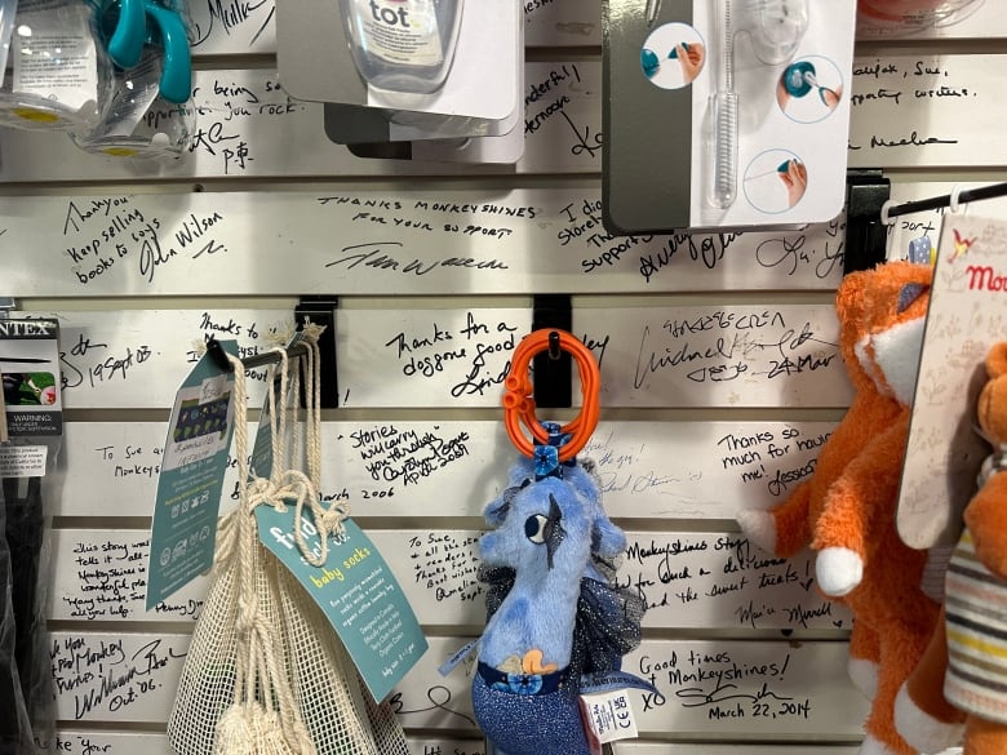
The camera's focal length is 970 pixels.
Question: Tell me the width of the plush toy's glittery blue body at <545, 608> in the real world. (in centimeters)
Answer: 7.6 cm or so.

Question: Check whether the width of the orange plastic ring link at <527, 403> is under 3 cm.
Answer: No

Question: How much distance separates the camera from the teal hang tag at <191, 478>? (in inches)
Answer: Close to 19.2 in.

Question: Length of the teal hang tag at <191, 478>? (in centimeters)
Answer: I'd say 13.5 cm.

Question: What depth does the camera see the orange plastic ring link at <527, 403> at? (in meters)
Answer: Maybe 0.534 m.

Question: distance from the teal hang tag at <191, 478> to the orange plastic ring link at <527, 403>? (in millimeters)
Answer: I'd say 181 mm.

